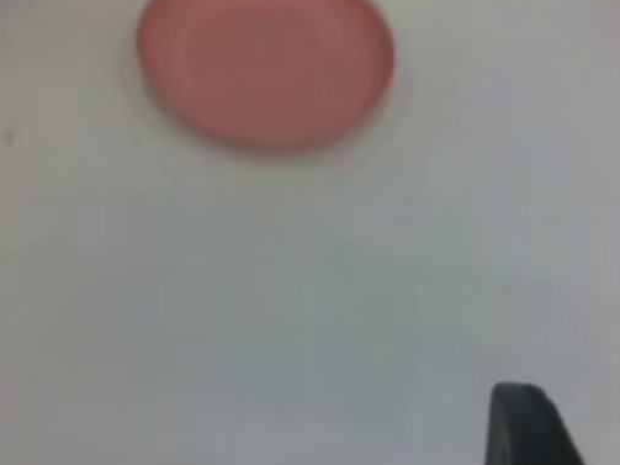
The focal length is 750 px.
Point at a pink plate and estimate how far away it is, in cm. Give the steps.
Position in the image: (266, 53)
Edges: (138, 54), (393, 54)
Size in pixels = 393 - 138 = 255 px
Actual size ~ 20.4 cm
Distance from the camera = focal length * actual size / size in pixels = 750 * 20.4 / 255 = 60.0 cm
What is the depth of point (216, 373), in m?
0.467
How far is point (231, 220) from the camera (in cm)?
52.8
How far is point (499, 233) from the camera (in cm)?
54.5
